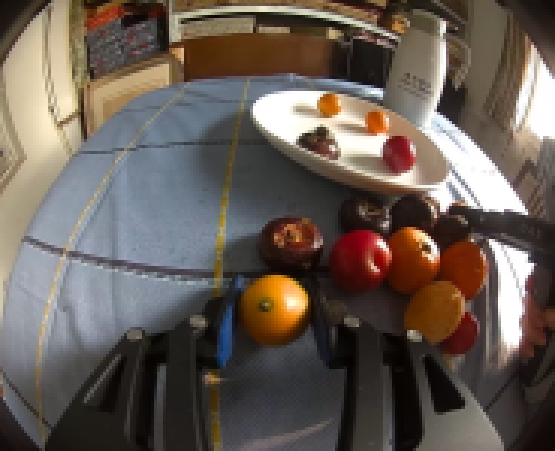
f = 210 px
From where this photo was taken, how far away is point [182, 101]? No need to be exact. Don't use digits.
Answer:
Thirty-five centimetres
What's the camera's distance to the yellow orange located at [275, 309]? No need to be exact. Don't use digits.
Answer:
Nine centimetres
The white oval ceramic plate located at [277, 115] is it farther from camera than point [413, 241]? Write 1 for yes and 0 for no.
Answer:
1
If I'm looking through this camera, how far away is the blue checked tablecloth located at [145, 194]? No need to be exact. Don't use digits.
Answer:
Eighteen centimetres
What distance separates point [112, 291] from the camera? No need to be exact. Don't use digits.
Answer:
Twelve centimetres
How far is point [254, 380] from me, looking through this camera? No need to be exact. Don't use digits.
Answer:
Nine centimetres
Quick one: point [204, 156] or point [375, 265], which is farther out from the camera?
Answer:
Point [204, 156]
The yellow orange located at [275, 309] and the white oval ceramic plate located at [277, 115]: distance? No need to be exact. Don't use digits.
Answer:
Twenty-five centimetres
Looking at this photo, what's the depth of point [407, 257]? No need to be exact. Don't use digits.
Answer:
Eleven centimetres
